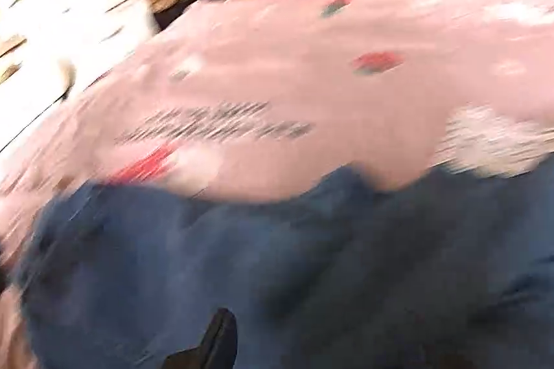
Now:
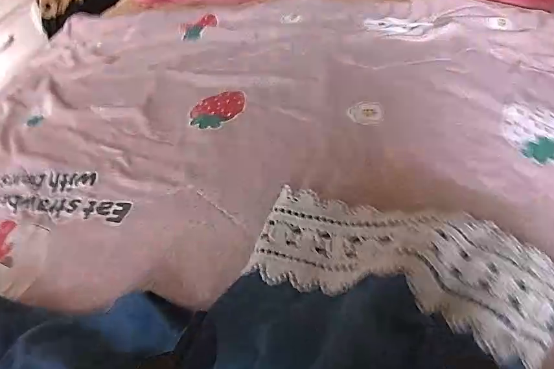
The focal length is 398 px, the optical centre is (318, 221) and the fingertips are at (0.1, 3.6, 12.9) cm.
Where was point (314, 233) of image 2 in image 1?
[489, 140]
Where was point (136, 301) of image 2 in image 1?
[341, 181]
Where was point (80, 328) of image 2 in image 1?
[279, 206]
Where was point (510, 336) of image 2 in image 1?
out of view
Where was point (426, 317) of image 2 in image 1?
out of view
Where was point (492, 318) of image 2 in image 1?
out of view
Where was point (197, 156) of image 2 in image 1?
[367, 95]
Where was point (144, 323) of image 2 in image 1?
[350, 200]
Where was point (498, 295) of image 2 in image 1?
out of view
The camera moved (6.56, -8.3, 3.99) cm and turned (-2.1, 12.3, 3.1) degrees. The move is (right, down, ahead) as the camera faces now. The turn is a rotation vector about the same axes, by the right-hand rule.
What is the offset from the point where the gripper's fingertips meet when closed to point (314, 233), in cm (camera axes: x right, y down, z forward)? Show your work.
Same point in image 1: (489, 140)
Lens distortion: noticeable, but triangulation still works here
Without the rotation = (489, 140) rotated by (2.1, -12.3, -3.1) degrees = (391, 124)
Parallax in y = 124 - 233 = -109 px
Pixels from centre = 124 - 221 = -97 px
Depth = (focal length · move down - pixels from centre · move ahead) / parallax = (398 · (-8.3) - (-97) · 3.99) / (-109) = (-3303.4 - (-387.03)) / (-109) = -2916.37 / (-109) = 26.8 cm
Right of the camera = (x - centre x) · depth / focal length = (314 - 318) · 26.8 / 398 = -0.3 cm
Down from the camera = (y - centre y) · depth / focal length = (233 - 221) · 26.8 / 398 = 0.8 cm
Offset = (right, down, depth) - fingertips = (-0.3, 0.8, 26.8) - (0.1, 3.6, 12.9) = (-0.4, -2.8, 13.9) cm
Between the fingers? no
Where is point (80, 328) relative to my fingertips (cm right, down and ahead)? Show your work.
Same point in image 1: (279, 206)
Lens distortion: too large to triangulate
Estimated depth ≈ 21.0 cm
Right of the camera ≈ -14.9 cm
Down from the camera ≈ 6.7 cm
Offset = (right, down, depth) - fingertips = (-14.9, 6.7, 21.0) - (0.1, 3.6, 12.9) = (-15.0, 3.1, 8.1) cm
Between the fingers? no
